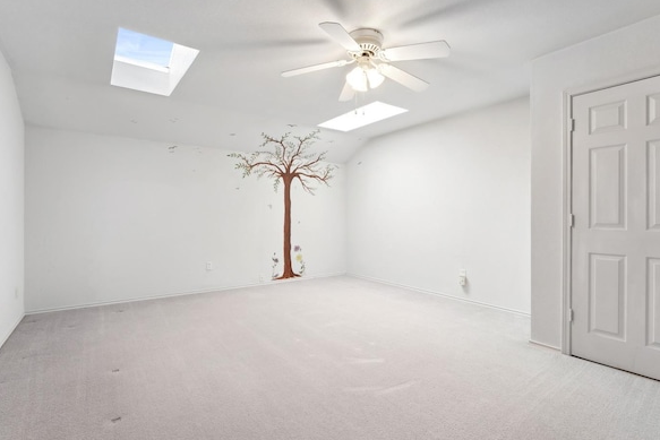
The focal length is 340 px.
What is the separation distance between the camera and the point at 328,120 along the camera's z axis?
4.78m

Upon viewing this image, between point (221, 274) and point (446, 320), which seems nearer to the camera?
point (446, 320)

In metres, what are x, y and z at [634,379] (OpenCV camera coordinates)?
(2.10, 1.10, 2.32)

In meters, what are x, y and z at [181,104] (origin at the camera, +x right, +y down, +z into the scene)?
(-1.74, -1.36, 4.06)

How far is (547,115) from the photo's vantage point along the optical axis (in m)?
2.88

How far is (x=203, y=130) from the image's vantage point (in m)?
4.71

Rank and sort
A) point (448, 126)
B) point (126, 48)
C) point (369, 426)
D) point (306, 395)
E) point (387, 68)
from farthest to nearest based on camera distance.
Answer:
1. point (448, 126)
2. point (126, 48)
3. point (387, 68)
4. point (306, 395)
5. point (369, 426)

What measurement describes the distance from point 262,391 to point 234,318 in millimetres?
1712

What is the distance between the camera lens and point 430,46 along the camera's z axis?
2.20m

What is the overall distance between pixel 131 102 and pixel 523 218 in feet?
15.2

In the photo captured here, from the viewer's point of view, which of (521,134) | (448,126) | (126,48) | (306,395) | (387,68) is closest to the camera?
(306,395)

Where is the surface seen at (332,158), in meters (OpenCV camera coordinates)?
(0.04, -1.11, 6.23)

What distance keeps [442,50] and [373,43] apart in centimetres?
52

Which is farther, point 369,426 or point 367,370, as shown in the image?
point 367,370

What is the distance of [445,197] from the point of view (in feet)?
15.5

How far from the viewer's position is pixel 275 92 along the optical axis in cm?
369

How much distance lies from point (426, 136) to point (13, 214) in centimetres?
489

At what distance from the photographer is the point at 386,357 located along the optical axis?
2.72m

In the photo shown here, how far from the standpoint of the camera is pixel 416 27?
2.40 metres

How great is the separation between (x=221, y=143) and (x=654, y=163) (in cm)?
480

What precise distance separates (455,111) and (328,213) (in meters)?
2.86

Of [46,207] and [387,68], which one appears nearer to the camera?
[387,68]

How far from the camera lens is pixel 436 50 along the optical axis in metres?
2.23
